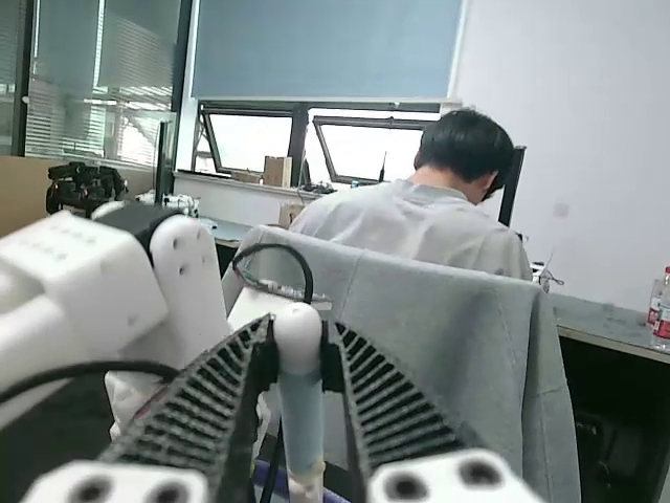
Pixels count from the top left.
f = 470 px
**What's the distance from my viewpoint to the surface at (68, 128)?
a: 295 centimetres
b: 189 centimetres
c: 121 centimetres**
a

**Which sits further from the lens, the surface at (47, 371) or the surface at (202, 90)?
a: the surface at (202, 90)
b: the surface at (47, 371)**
a

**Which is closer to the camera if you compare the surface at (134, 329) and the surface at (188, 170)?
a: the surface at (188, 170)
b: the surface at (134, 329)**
b

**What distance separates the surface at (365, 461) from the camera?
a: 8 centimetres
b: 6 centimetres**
a

